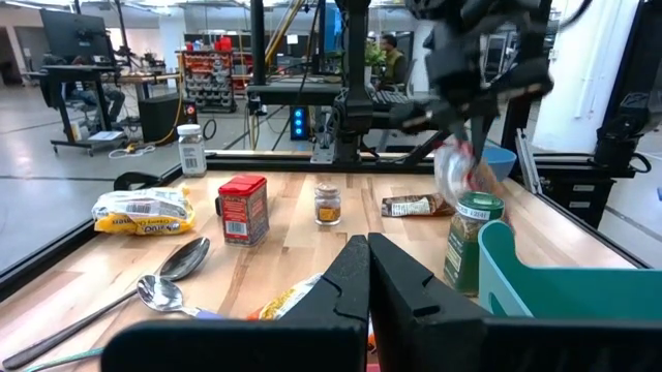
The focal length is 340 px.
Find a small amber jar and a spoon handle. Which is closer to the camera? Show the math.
Small amber jar: pixel (327, 192), depth ≈ 50.5 cm
Spoon handle: pixel (33, 351), depth ≈ 28.7 cm
Depths: 28.7 < 50.5
Closer to the camera: spoon handle
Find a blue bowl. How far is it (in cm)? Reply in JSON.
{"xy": [502, 165], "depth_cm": 61.2}
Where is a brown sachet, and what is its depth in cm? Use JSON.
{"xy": [428, 205], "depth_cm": 55.5}
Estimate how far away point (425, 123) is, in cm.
46.1
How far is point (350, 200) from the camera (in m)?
0.608
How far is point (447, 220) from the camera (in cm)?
53.8
